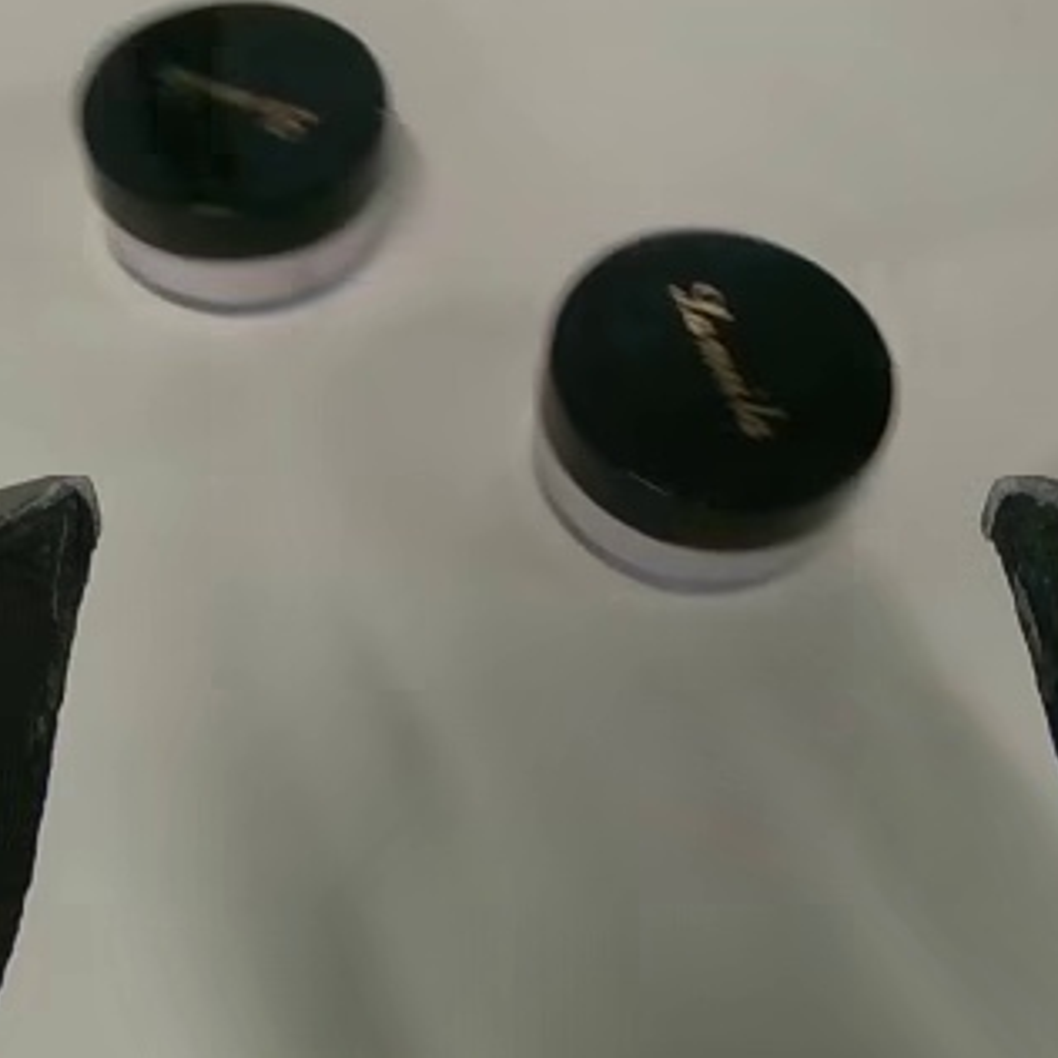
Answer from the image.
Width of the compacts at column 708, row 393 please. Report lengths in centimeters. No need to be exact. about 5 cm
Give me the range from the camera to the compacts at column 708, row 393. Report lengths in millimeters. about 195 mm
